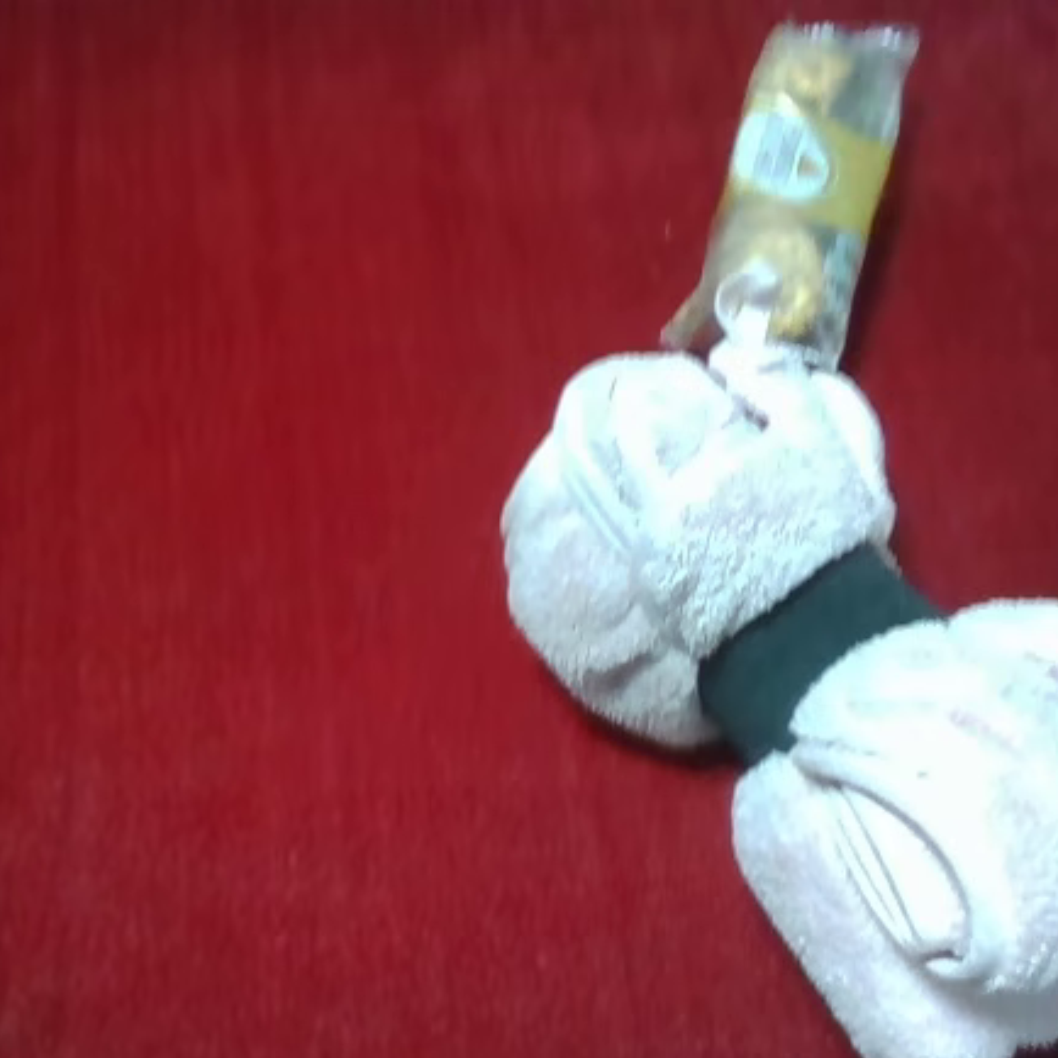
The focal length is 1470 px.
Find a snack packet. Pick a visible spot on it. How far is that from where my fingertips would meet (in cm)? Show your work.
Where the fingertips would meet: at (486, 954), depth ≈ 12.4 cm
Snack packet: at (825, 96), depth ≈ 45.5 cm
Ahead = object depth − fingertip depth = 45.5 − 12.4 = 33.1 cm
Right of the fingertips ≈ 11.2 cm
Down from the fingertips ≈ -18.2 cm
Total distance = √(ahead² + right² + down²) = √(33.1² + 11.2² + (-18.2)²) = 39.4 cm
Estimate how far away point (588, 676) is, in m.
0.362
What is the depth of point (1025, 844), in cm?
29.1
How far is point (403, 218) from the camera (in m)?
0.469
